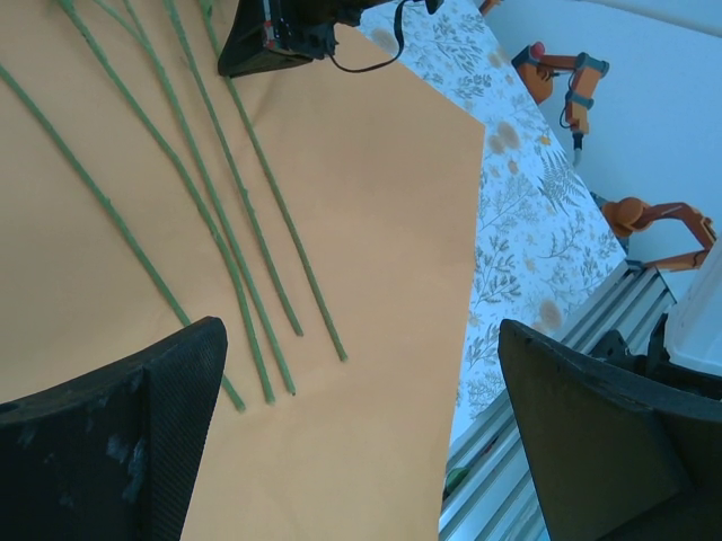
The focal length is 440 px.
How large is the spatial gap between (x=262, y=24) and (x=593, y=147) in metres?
0.615

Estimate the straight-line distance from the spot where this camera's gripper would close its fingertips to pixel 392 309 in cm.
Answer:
27.9

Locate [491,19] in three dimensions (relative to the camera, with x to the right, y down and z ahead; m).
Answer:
(0.239, -0.448, 0.779)

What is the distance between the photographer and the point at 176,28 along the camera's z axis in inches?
15.84

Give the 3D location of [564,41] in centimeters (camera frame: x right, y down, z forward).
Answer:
(33.7, -37.3, 70.8)

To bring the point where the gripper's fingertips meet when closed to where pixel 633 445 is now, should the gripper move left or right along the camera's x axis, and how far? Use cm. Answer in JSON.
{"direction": "right", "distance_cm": 4.5}

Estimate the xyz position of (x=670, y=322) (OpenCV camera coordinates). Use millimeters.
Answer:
(310, 51, 432)

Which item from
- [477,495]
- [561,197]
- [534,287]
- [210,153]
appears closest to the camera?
[210,153]

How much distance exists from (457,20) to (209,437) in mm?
666

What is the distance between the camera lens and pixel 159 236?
0.336 m

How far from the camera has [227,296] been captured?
0.348 m

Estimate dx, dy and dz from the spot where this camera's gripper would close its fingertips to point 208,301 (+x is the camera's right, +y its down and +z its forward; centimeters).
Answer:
(-11.6, 0.4, 19.1)

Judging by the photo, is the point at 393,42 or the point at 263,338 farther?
the point at 393,42

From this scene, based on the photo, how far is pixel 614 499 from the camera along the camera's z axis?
8.0cm

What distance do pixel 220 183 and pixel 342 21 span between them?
164 mm

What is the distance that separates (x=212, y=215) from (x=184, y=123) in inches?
3.38

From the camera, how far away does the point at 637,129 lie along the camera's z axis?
68.0cm

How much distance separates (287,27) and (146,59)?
134mm

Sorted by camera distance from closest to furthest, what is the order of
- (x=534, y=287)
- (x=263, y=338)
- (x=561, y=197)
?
(x=263, y=338) < (x=534, y=287) < (x=561, y=197)

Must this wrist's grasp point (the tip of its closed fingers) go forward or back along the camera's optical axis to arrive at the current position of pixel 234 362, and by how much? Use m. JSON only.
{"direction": "forward", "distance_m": 0.185}

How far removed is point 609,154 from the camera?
2.369 feet

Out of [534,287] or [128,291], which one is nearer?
[128,291]

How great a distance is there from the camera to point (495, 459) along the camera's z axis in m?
0.434

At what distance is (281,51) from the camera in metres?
0.350

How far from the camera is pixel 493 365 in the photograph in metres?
0.471

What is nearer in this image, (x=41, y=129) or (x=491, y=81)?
(x=41, y=129)

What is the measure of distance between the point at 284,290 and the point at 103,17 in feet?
0.913
